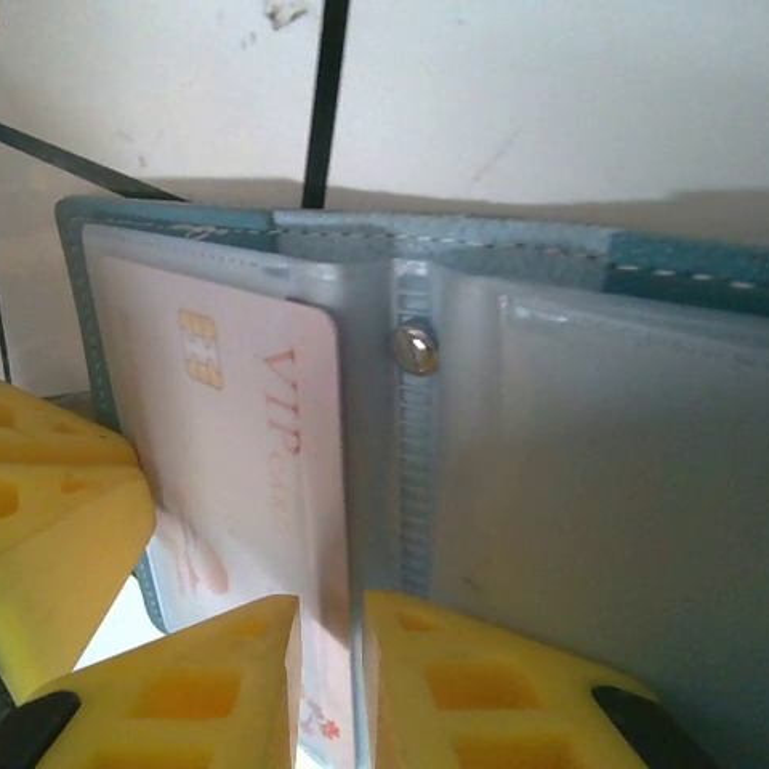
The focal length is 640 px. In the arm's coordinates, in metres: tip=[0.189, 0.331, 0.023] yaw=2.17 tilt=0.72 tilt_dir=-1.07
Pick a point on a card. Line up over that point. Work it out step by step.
Card: at (223, 372)
Where the gripper would land: (340, 616)
Offset right in the picture ~ -0.022 m
Offset up in the picture ~ 0.034 m
Picture right, in the arm's axes = (cos(yaw), sin(yaw)) = (cos(2.17), sin(2.17)) = (-0.564, 0.826)
Picture up, in the arm's axes = (-sin(yaw), cos(yaw)) = (-0.826, -0.564)
Move = offset right * picture right + offset up * picture up = -0.022 * (-0.564, 0.826) + 0.034 * (-0.826, -0.564) = (-0.016, -0.037) m
New position = tip + move = (0.189, 0.331) + (-0.016, -0.037) = (0.173, 0.294) m
Length of the move = sqrt((-0.016)**2 + (-0.037)**2) = 0.040 m
Already lined up (within 0.02 m)? 0.040 >= 0.02, so no
